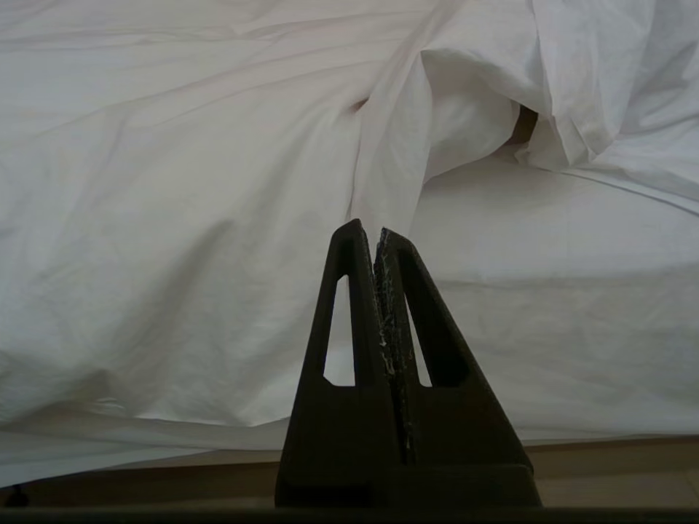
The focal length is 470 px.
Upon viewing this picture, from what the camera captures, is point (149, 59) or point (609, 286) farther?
point (149, 59)

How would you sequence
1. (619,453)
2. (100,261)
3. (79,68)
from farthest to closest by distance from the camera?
(619,453), (79,68), (100,261)

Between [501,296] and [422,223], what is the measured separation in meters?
0.075

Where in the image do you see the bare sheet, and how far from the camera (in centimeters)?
(600, 291), 33.3 centimeters

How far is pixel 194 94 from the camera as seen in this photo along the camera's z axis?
306mm

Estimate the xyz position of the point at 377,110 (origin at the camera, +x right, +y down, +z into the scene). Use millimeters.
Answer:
(15, -83, 258)

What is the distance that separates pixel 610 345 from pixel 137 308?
0.327 meters

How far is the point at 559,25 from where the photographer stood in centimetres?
25.7

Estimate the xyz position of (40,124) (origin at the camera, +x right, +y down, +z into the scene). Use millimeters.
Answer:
(-217, -97, 322)

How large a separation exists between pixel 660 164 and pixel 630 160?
0.067 feet

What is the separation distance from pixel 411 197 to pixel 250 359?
13.2cm

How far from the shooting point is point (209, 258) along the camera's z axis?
0.845 ft

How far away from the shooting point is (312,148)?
27.2 cm

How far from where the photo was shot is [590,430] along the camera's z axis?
0.396m

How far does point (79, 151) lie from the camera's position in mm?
280

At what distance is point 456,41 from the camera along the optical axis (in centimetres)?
22.5

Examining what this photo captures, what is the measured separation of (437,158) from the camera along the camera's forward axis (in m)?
0.285

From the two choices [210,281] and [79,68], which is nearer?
[210,281]
